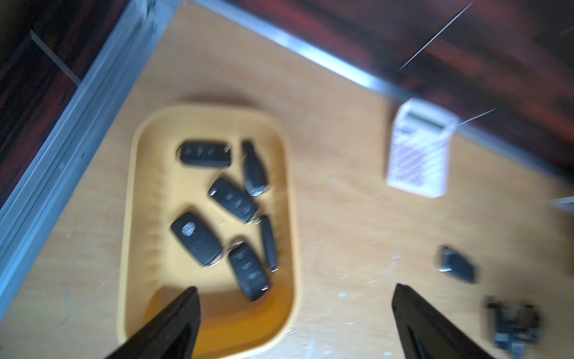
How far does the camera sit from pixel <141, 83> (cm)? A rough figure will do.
29
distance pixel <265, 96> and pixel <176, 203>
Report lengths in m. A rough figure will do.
0.21
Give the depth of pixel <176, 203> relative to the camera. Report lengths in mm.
261
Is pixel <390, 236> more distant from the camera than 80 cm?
no
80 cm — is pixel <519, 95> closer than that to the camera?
yes
